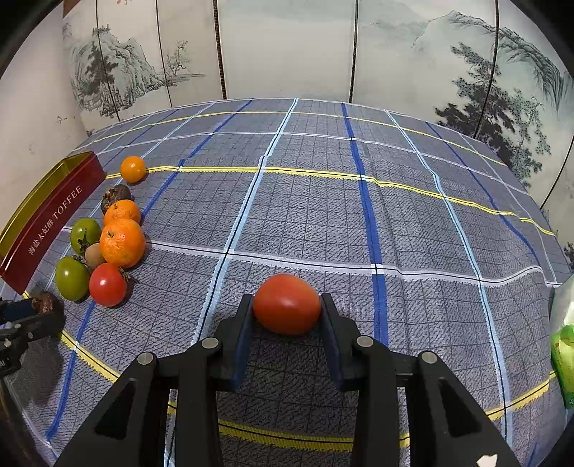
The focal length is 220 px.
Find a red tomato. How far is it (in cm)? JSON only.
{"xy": [287, 305], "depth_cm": 10.0}
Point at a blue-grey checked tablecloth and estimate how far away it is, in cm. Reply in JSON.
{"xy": [323, 216], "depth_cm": 17.6}
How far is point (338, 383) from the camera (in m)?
0.07
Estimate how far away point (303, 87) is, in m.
0.66
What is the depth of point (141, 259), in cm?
15.0
